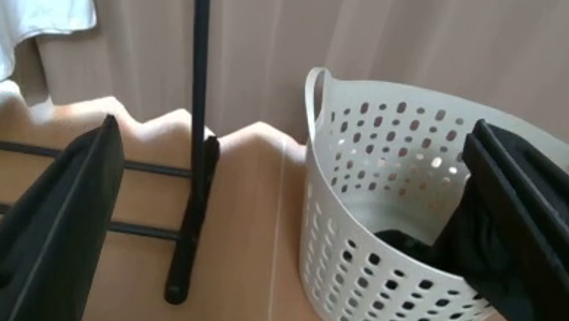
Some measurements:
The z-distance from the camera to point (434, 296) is 598mm.
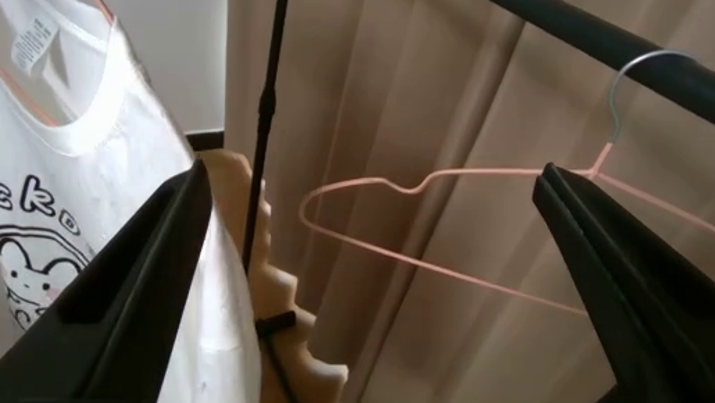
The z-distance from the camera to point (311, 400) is 1261mm.
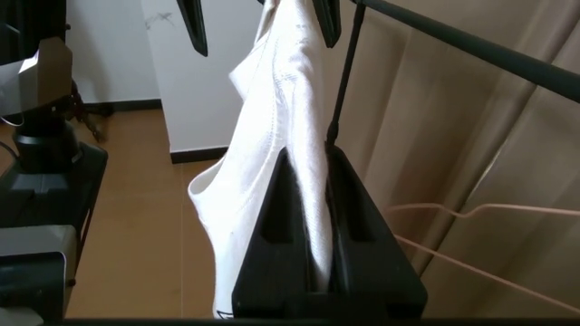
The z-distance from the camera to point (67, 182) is 478mm.
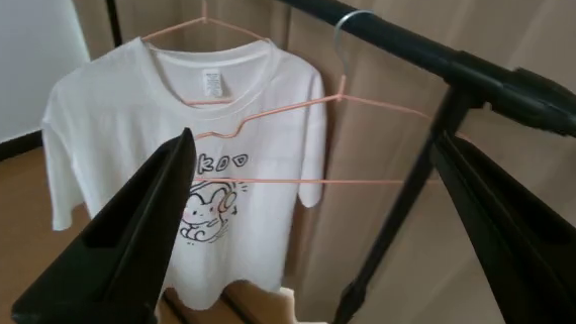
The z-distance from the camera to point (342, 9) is 315mm.
